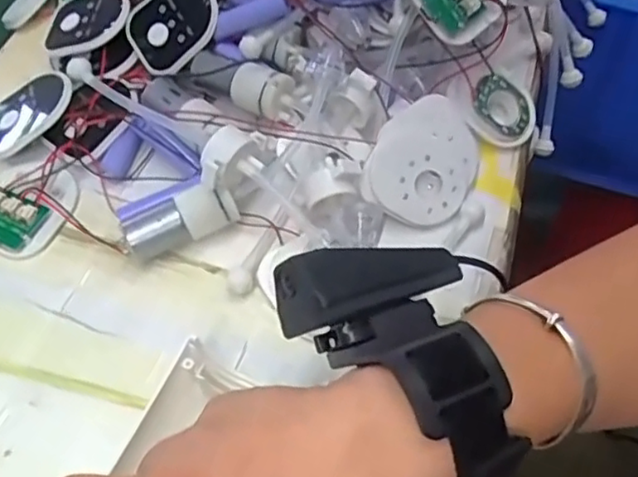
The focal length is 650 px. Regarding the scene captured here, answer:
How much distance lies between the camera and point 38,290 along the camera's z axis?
13.32 inches

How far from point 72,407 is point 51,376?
2.0cm

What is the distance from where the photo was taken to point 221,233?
1.155ft

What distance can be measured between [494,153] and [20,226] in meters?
0.27

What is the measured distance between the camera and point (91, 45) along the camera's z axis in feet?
1.28

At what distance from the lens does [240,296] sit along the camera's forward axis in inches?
13.21

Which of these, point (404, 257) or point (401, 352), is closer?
point (401, 352)

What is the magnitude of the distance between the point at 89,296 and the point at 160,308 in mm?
37

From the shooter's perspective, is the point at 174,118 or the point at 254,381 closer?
the point at 254,381

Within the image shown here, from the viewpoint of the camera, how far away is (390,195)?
34.6 cm

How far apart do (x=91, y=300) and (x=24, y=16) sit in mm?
223

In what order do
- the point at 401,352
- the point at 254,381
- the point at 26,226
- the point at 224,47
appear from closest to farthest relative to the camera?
the point at 401,352 < the point at 254,381 < the point at 26,226 < the point at 224,47

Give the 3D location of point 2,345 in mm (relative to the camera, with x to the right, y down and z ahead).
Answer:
(-152, 51, 320)

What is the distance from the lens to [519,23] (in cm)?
43.3

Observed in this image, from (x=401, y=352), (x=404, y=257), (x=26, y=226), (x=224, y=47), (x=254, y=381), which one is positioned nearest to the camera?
(x=401, y=352)

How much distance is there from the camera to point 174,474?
21.7 centimetres

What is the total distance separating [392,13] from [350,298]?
0.22 meters

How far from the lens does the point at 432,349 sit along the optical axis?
211 mm

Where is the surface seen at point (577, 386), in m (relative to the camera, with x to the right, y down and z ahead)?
(0.091, 0.052, 0.228)

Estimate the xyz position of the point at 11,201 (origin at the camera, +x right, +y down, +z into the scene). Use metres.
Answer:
(-0.163, -0.020, 0.351)

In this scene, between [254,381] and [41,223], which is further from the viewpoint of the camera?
[41,223]

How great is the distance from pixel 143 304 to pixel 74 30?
18.3 centimetres

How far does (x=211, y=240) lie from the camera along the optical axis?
1.151ft
